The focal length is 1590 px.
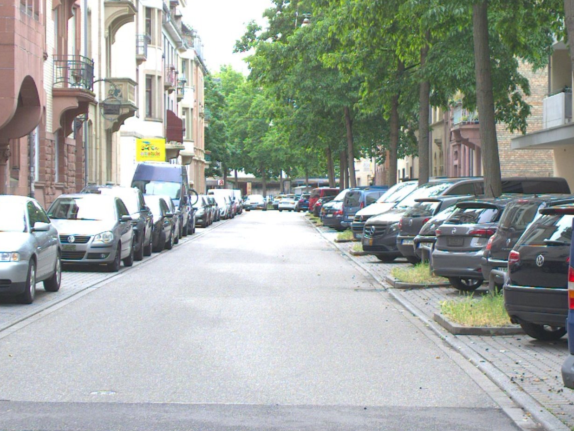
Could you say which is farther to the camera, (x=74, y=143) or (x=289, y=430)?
(x=74, y=143)

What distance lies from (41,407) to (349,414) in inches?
86.2

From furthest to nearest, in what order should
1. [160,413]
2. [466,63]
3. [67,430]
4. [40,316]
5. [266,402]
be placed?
[466,63], [40,316], [266,402], [160,413], [67,430]

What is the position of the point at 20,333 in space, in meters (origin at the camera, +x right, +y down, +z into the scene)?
(-2.85, 1.25, 17.00)

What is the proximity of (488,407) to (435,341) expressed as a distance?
505cm

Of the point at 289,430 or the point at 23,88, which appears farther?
the point at 23,88

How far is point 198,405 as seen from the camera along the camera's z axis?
11.4 metres

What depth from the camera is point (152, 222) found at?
117 feet

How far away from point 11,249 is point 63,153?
24.4 meters

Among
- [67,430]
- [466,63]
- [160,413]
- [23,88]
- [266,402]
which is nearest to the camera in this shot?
[67,430]

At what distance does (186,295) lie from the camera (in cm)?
2310

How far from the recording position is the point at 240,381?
1298cm

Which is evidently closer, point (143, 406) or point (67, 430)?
point (67, 430)

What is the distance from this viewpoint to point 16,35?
33090 mm

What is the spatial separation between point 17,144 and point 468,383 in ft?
82.8

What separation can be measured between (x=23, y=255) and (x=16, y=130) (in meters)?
16.4

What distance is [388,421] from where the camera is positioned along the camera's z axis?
10.8 meters

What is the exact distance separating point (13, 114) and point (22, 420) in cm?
2319

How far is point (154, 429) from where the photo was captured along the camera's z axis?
10.3 meters

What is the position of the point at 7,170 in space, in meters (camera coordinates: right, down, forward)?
(-6.45, -1.02, 36.62)

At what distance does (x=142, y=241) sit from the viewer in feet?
106

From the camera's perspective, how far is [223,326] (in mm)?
18107

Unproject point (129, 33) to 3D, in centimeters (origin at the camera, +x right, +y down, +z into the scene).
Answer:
(-631, -724, 6370)
